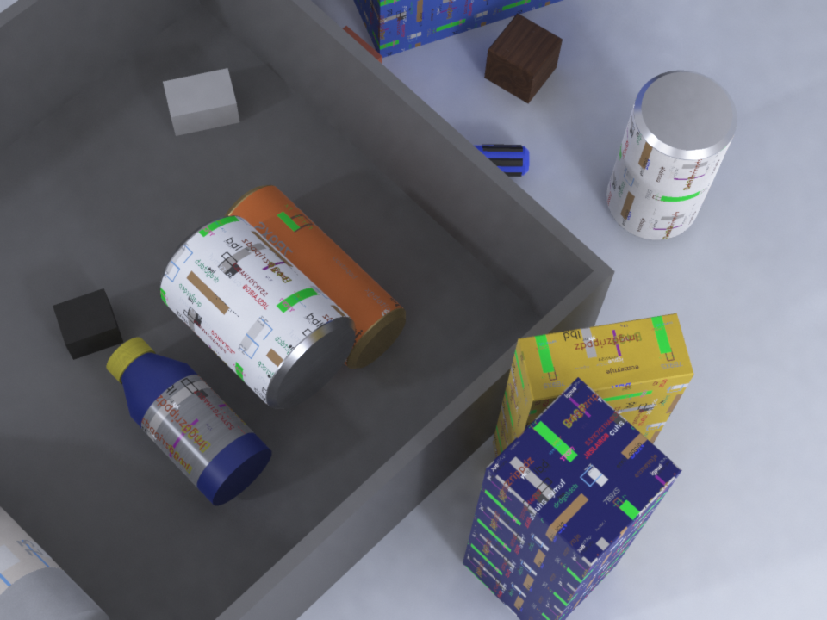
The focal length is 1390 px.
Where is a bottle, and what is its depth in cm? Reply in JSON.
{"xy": [189, 421], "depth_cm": 86.1}
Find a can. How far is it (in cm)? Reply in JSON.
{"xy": [670, 153], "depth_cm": 86.8}
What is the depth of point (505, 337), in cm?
94.2
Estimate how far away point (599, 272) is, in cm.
83.3
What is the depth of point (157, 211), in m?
0.973
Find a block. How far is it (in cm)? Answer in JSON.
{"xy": [88, 324], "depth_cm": 90.9}
